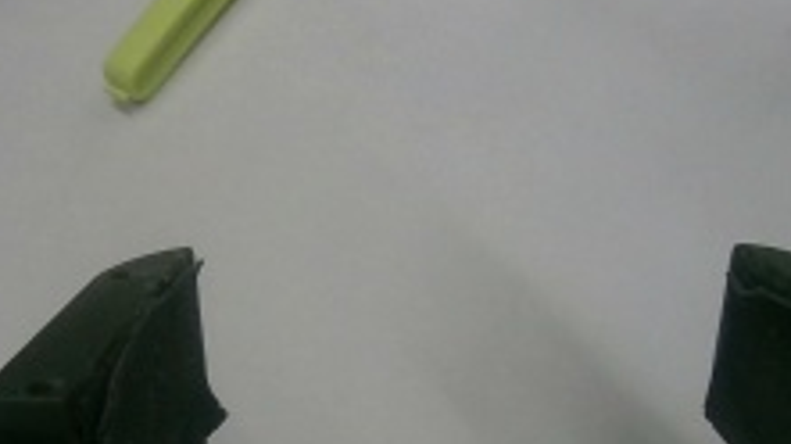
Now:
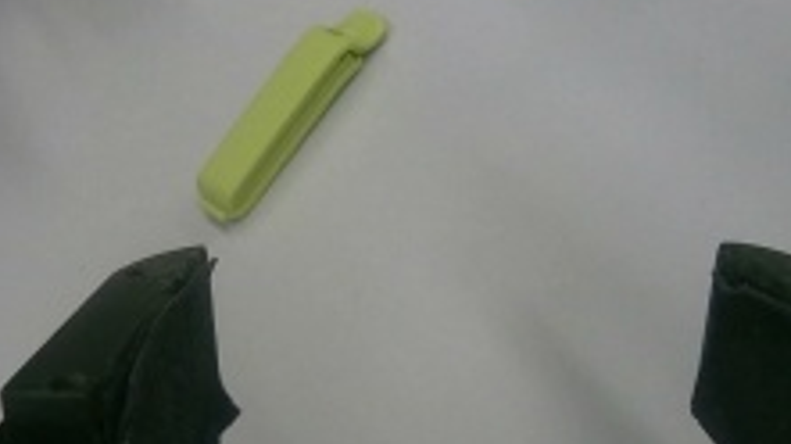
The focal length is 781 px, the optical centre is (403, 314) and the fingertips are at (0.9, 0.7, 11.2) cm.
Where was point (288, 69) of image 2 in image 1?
out of view
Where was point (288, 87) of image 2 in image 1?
out of view
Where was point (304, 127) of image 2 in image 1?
[204, 21]
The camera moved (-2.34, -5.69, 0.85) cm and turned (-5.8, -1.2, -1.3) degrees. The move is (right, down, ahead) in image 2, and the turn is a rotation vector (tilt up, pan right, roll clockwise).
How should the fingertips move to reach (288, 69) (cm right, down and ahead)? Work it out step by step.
Same point in image 1: out of view, so can't triangulate
Depth by eye ~ 19.7 cm
Right of the camera = (x - centre x) * depth / focal length = (288 - 403) * 19.7 / 781 = -2.9 cm
Down from the camera = (y - centre y) * depth / focal length = (69 - 314) * 19.7 / 781 = -6.2 cm
From the fingertips = (right, down, depth) - fingertips = (-2.9, -6.2, 19.7) - (0.9, 0.7, 11.2) = (-3.8, -6.9, 8.5) cm
If I closed now, would that point be between the fingertips? no
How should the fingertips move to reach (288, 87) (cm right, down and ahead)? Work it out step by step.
Same point in image 1: out of view, so can't triangulate
Depth by eye ~ 19.5 cm
Right of the camera = (x - centre x) * depth / focal length = (288 - 403) * 19.5 / 781 = -2.9 cm
Down from the camera = (y - centre y) * depth / focal length = (87 - 314) * 19.5 / 781 = -5.7 cm
From the fingertips = (right, down, depth) - fingertips = (-2.9, -5.7, 19.5) - (0.9, 0.7, 11.2) = (-3.8, -6.4, 8.3) cm
If I closed now, would that point be between the fingertips? no
